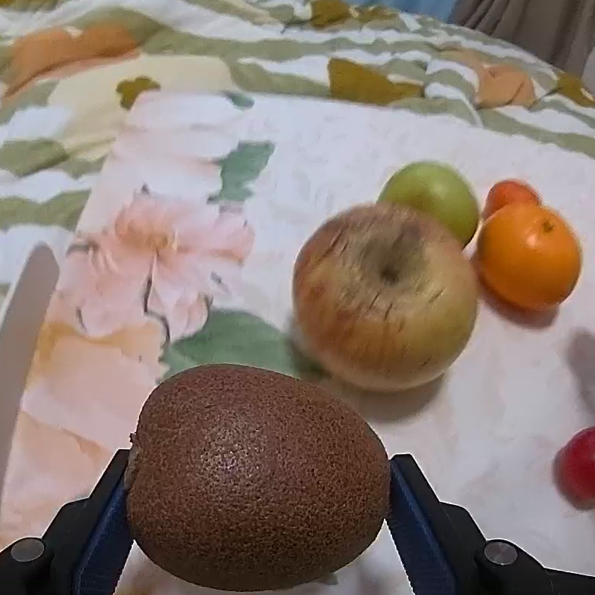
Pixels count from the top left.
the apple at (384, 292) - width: 6.7 centimetres
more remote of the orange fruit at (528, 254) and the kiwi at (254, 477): the orange fruit
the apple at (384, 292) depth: 15.2 centimetres
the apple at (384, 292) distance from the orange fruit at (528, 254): 9.9 centimetres
